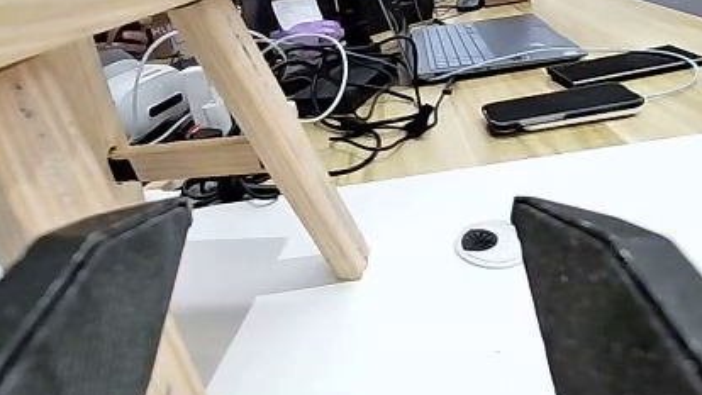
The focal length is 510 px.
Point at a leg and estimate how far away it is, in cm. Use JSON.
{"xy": [212, 29], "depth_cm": 26.0}
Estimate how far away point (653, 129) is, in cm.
49.6
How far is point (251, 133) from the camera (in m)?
0.295
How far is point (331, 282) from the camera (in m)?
0.363
